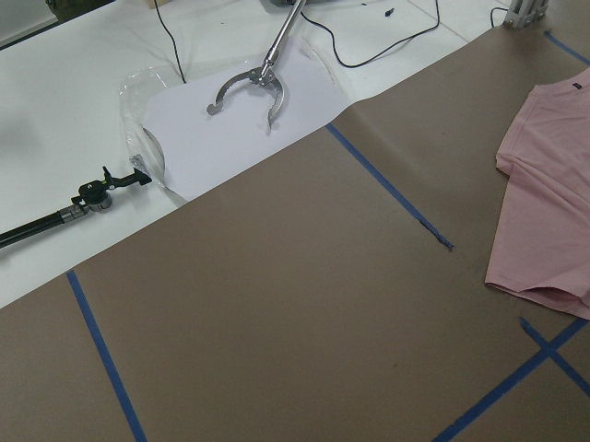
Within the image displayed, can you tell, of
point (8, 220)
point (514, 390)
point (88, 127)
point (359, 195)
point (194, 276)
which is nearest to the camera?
point (514, 390)

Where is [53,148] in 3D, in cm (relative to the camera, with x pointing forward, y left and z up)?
(76.8, 43.5, 13.4)

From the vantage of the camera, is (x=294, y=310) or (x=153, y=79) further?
(x=153, y=79)

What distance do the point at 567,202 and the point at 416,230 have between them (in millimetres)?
197

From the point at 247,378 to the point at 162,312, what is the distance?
129mm

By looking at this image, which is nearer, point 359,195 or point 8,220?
point 359,195

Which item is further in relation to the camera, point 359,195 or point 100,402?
point 359,195

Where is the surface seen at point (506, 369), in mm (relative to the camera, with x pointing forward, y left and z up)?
(450, -222, -154)

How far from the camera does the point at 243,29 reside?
0.915m

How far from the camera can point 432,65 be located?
682 mm

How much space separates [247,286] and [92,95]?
22.32 inches

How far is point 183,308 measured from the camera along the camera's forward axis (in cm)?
50.7

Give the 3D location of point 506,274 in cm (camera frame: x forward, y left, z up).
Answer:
(50.0, -24.6, -6.0)

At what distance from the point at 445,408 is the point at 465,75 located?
49.0 cm

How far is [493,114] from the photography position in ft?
2.051

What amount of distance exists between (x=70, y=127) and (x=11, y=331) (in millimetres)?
429

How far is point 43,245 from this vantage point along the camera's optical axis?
26.36 inches

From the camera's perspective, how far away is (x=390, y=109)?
64.2cm

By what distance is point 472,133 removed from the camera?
2.003 feet

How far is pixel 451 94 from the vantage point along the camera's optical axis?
0.650 m

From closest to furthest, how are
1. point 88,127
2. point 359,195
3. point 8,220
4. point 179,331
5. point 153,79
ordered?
1. point 179,331
2. point 359,195
3. point 8,220
4. point 88,127
5. point 153,79

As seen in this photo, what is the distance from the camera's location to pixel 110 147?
2.491 ft

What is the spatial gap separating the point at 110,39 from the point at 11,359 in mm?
702
